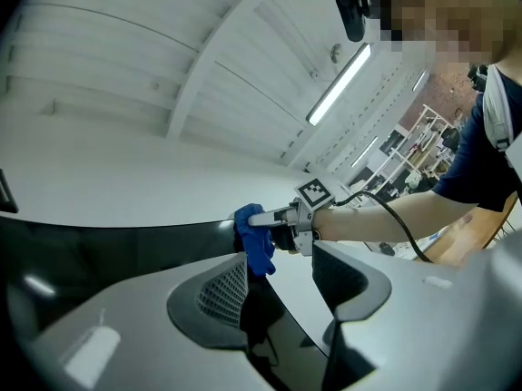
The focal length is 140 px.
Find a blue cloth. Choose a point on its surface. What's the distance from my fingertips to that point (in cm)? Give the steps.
Where the fingertips would meet: at (288, 242), depth ≈ 11.0 cm
Blue cloth: at (255, 238), depth ≈ 26.7 cm
Ahead = object depth - fingertip depth = 26.7 - 11.0 = 15.7 cm
Right of the fingertips ≈ -5.6 cm
Down from the fingertips ≈ 6.7 cm
Total distance = √(ahead² + right² + down²) = √(15.7² + (-5.6)² + 6.7²) = 18.0 cm
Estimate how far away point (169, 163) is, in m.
0.781
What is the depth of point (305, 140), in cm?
206.4
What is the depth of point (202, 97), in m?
1.004
